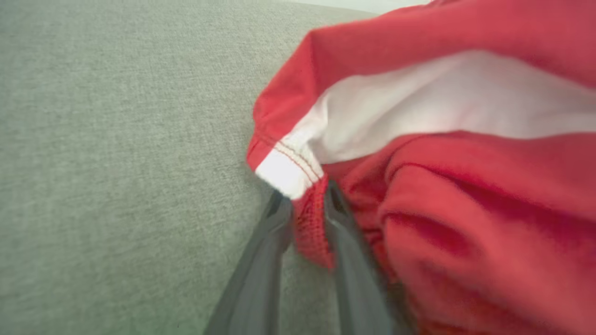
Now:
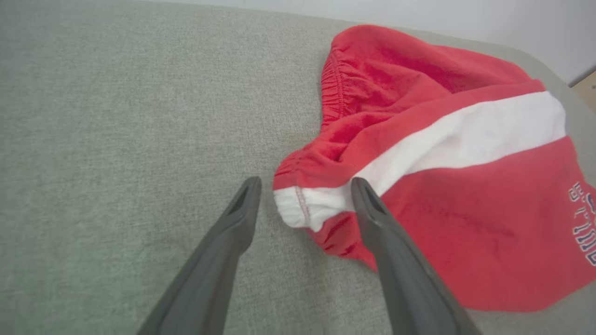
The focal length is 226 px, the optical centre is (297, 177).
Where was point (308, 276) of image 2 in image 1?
out of view
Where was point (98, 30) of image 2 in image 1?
out of view
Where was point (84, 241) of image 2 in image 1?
out of view
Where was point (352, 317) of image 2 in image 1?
out of view
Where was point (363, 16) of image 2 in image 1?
out of view
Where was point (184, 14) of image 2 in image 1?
out of view
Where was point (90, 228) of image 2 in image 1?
out of view
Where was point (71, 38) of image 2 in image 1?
out of view
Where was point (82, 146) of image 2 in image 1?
out of view
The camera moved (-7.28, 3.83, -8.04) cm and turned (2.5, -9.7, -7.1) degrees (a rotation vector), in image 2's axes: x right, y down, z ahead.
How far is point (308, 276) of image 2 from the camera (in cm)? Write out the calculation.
Same point in image 1: out of view, so can't triangulate
Estimated depth ≈ 12.1 cm
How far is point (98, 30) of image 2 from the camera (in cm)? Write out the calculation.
Same point in image 1: out of view, so can't triangulate
Estimated depth ≈ 16.8 cm
